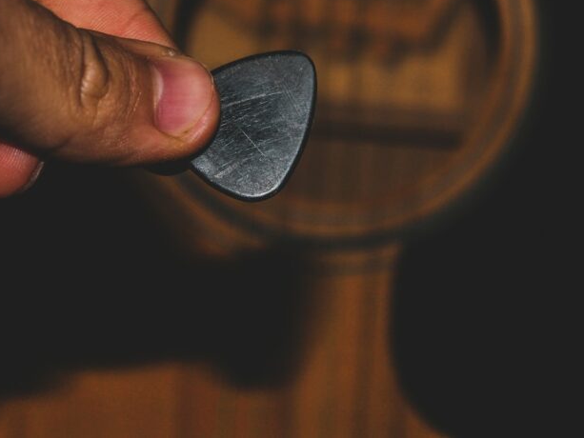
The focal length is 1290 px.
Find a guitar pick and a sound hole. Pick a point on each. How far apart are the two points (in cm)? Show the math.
Guitar pick: at (259, 124), depth ≈ 22.1 cm
Sound hole: at (357, 41), depth ≈ 36.3 cm
Difference across the image ≈ 3.5 cm
Depth difference = 36.3 - 22.1 = 14.2 cm
Distance = √(difference across the image² + depth difference²) = √(3.5² + 14.2²) = 14.6 cm
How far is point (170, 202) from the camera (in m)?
0.311
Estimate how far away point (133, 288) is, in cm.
31.0
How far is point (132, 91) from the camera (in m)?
0.207
